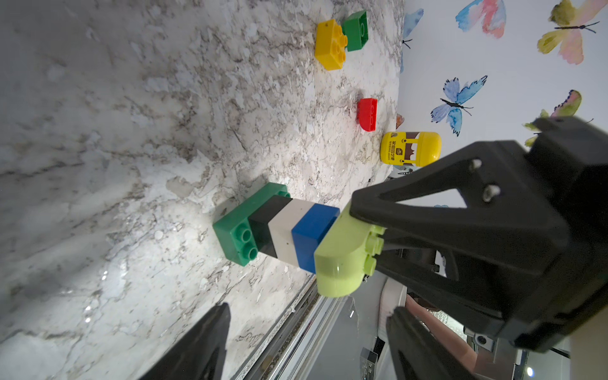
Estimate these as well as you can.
left/right distance from the fingertips to the small green brick seen at <233, 228>
In meters, please. Tell me briefly.

0.049 m to the left, more or less.

State the distance between the gripper fingertips and the yellow brick seen at <332, 41>. In meters, please. Answer in a sentence.

It measures 0.230 m.

Please report the distance between the lens and the small green brick seen at <233, 228>. In meters, please. Tell me briefly.

Roughly 0.142 m from the viewpoint.

